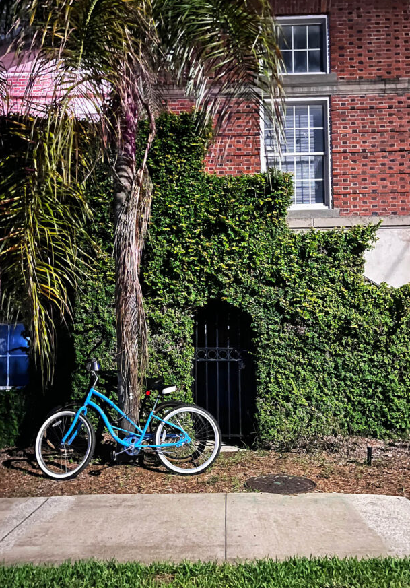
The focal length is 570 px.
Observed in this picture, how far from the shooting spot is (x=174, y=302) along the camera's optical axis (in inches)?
299

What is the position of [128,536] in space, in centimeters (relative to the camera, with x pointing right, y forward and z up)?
(-61, 449, -192)

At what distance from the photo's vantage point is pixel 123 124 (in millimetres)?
6735

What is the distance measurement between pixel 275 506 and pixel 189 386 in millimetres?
2544

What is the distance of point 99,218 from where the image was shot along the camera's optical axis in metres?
7.62

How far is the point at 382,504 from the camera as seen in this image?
5328mm

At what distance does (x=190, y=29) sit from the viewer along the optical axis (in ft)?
20.9

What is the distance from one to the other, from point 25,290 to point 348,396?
4.28m

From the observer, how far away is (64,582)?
3558 millimetres

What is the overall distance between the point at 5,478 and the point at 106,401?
1.40 meters

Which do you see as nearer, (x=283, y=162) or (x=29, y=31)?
(x=29, y=31)

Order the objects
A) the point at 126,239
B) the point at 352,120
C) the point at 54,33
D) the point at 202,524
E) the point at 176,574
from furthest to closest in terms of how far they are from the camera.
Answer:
the point at 352,120, the point at 126,239, the point at 54,33, the point at 202,524, the point at 176,574

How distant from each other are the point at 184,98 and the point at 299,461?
6.98 m

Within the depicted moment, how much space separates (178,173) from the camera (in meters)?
7.59

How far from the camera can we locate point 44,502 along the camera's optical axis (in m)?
5.57

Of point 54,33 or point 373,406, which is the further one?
point 373,406

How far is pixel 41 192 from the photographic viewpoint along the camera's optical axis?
6.33m

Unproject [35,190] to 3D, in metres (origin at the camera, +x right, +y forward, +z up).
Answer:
(-1.86, 6.28, 1.13)

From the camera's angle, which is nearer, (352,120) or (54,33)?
(54,33)

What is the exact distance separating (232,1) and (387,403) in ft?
17.1

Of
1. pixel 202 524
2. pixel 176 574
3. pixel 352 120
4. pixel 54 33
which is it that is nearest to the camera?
pixel 176 574

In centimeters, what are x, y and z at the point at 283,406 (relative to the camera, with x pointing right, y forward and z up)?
(103, 743, -148)

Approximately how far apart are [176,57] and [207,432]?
173 inches
